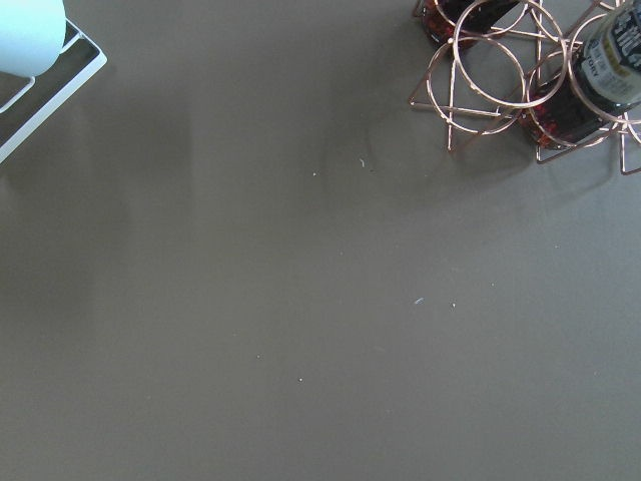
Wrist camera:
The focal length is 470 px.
camera depth of the spot at pixel x=257, y=460 ... 39cm
further back: the spot at pixel x=354, y=153 or the spot at pixel x=58, y=47 ... The spot at pixel x=354, y=153
the spot at pixel x=536, y=463 range from camera ... 42cm
the spot at pixel x=402, y=195 depth ... 43cm
